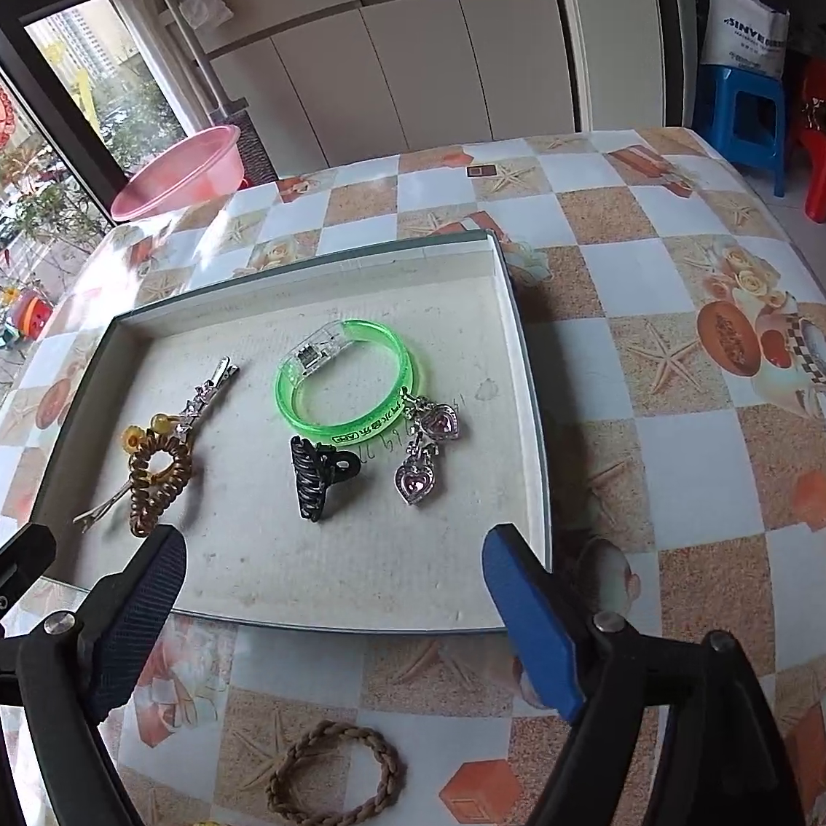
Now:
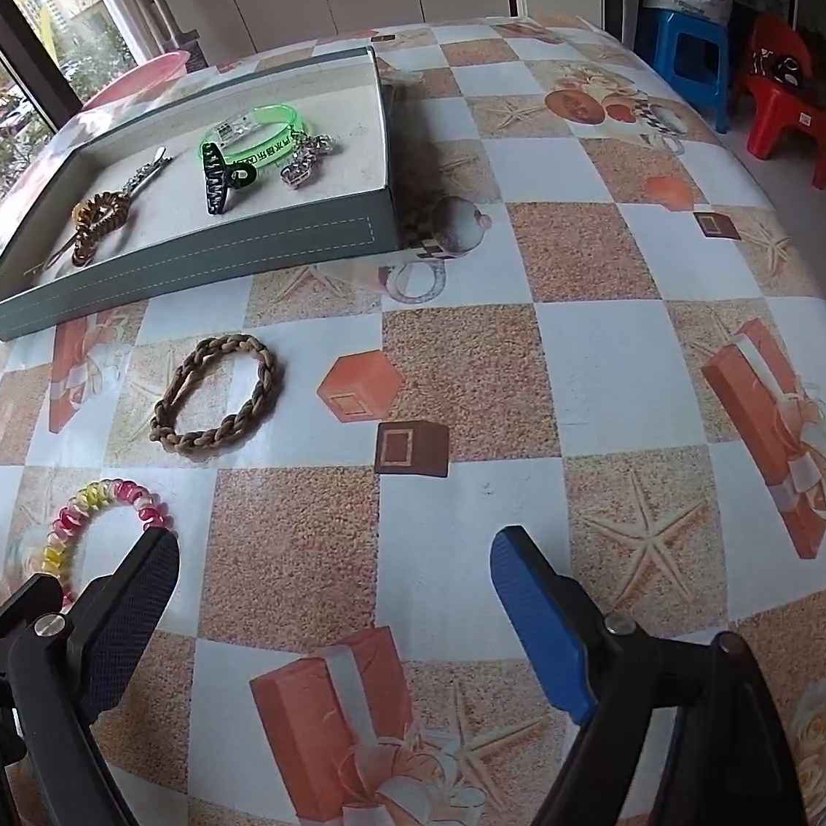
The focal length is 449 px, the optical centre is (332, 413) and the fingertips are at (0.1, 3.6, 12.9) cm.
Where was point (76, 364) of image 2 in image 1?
[159, 675]
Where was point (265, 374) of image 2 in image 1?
[389, 779]
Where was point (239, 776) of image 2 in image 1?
out of view
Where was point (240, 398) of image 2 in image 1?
[360, 791]
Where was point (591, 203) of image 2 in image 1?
[741, 539]
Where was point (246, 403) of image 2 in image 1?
[368, 800]
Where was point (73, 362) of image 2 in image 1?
[155, 670]
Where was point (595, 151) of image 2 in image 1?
[752, 433]
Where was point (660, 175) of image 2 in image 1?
[810, 469]
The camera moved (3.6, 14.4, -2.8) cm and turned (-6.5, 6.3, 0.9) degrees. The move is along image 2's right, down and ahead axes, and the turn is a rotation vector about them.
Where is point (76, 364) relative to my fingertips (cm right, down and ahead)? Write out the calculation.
Same point in image 1: (159, 675)
Lens distortion: too large to triangulate
Estimated depth ≈ 22.4 cm
Right of the camera ≈ -14.6 cm
Down from the camera ≈ -2.8 cm
From the fingertips = (right, down, depth) − fingertips = (-14.6, -2.8, 22.4) − (0.1, 3.6, 12.9) = (-14.7, -6.4, 9.5) cm
Would closing now pinch that exact spot? no
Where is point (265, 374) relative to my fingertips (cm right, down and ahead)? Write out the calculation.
Same point in image 1: (389, 779)
Lens distortion: too large to triangulate
Estimated depth ≈ 17.7 cm
Right of the camera = (x − centre x) × depth ÷ focal length = (265 − 332) × 17.7 ÷ 449 = -2.6 cm
Down from the camera = (y − centre y) × depth ÷ focal length = (374 − 413) × 17.7 ÷ 449 = -1.5 cm
From the fingertips = (right, down, depth) − fingertips = (-2.6, -1.5, 17.7) − (0.1, 3.6, 12.9) = (-2.7, -5.1, 4.8) cm
Would closing now pinch that exact spot? no
